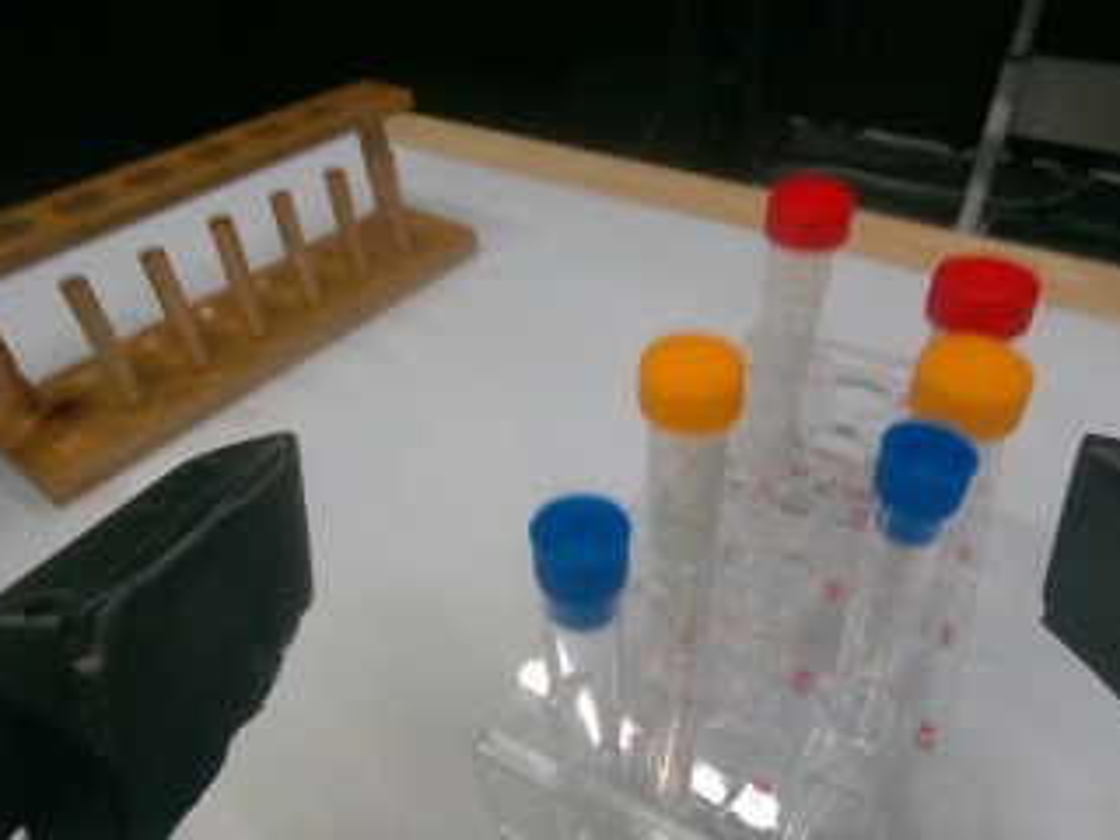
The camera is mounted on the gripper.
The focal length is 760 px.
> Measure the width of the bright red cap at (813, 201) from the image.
20 millimetres wide.
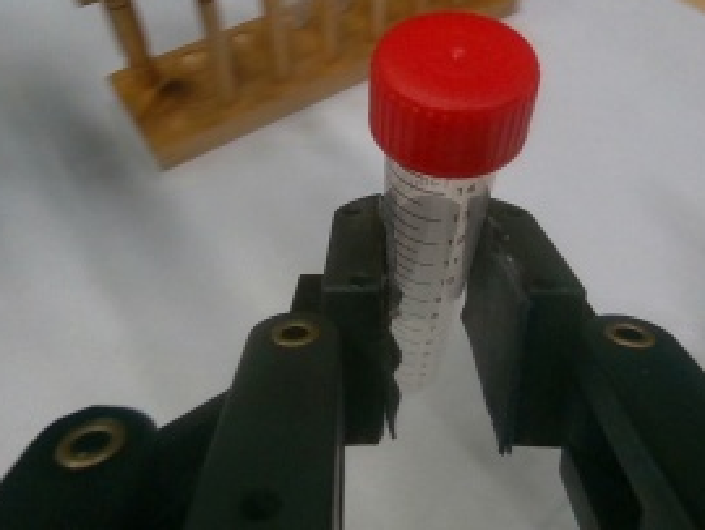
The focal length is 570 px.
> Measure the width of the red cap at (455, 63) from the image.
18 millimetres wide.
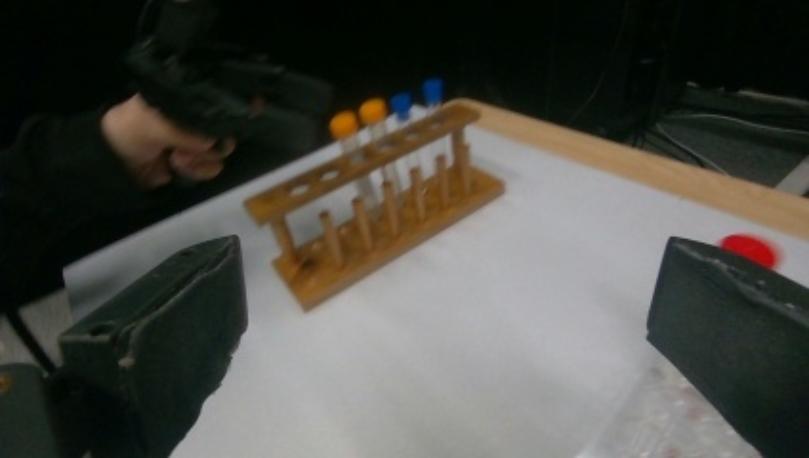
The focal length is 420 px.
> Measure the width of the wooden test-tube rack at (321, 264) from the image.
90 millimetres wide.
